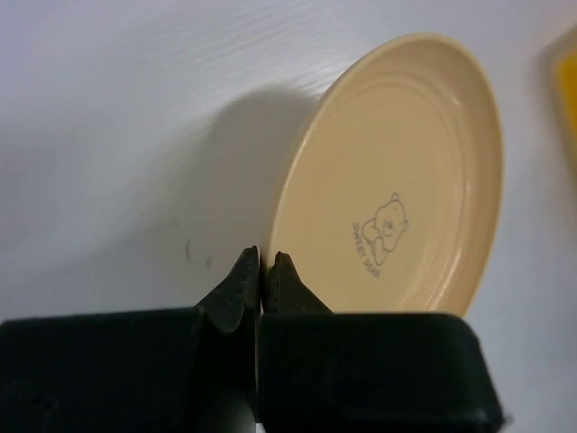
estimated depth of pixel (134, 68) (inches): 8.2
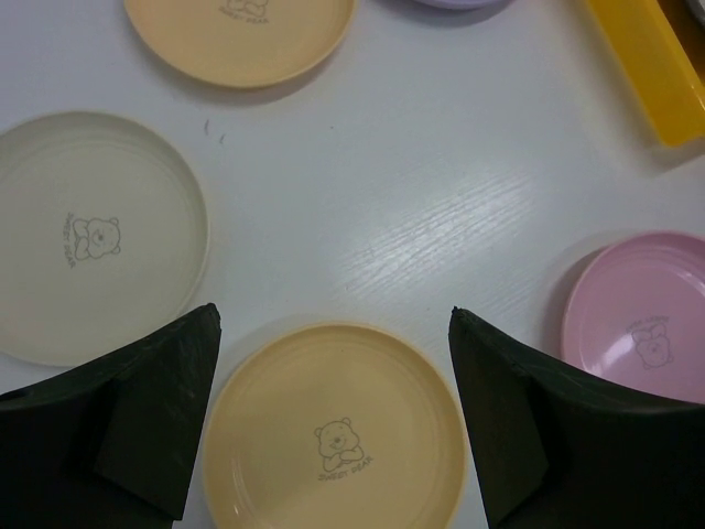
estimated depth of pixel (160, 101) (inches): 14.5
